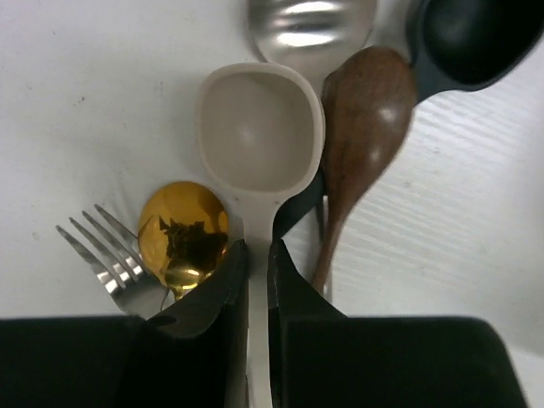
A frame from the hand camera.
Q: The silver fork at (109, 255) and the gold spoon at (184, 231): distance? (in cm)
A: approx 3.9 cm
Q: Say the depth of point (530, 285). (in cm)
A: I'd say 17.9 cm.
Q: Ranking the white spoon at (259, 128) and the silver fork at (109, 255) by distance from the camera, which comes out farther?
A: The silver fork, by depth.
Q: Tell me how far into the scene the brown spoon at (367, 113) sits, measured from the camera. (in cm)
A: It's roughly 13.0 cm from the lens.
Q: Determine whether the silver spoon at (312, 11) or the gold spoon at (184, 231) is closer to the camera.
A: The silver spoon.
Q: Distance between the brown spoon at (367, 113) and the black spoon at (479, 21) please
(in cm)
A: It's about 5.0 cm.
